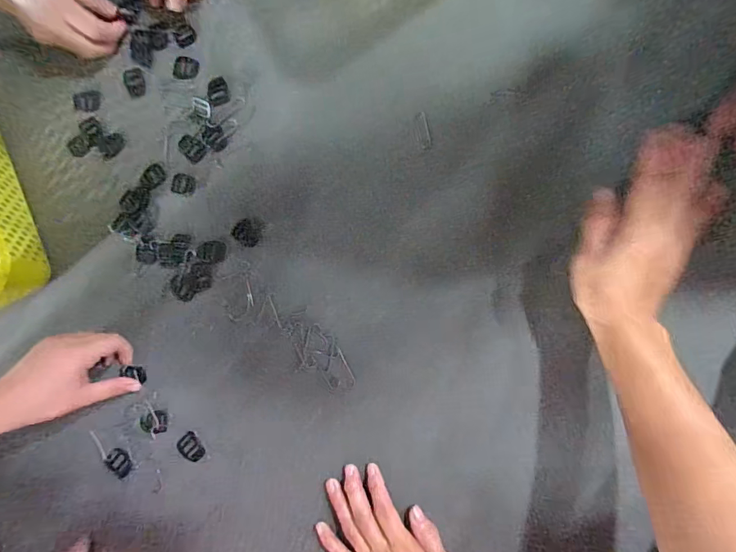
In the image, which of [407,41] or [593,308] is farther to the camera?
[407,41]

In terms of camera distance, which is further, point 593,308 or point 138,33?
point 138,33

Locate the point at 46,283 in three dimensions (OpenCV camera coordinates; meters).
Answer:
(-0.353, 0.008, 0.480)

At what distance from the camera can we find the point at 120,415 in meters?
0.448

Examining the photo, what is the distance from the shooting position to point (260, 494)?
1.423ft

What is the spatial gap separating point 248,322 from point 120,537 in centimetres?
20.5

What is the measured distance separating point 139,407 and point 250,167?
0.903 feet

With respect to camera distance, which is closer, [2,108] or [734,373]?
[734,373]

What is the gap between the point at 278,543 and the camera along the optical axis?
0.424 meters

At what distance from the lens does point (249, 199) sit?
17.88 inches

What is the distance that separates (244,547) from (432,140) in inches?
17.47

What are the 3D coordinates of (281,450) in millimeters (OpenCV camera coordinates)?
(-87, 176, 438)

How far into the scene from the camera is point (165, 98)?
485 millimetres

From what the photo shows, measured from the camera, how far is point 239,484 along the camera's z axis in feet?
1.433

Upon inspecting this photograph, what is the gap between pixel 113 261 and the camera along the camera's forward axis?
0.470 m

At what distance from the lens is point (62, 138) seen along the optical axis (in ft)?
1.617

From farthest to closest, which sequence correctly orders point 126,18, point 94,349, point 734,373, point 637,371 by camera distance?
point 126,18 → point 94,349 → point 734,373 → point 637,371

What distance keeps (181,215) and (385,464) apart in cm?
33.2

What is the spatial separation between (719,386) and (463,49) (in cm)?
39.1

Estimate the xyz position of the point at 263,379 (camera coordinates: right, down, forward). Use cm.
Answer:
(-10.7, 10.6, 44.8)

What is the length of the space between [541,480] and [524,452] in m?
0.029

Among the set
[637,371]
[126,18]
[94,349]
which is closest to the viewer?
[637,371]

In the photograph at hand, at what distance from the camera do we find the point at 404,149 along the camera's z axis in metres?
0.439
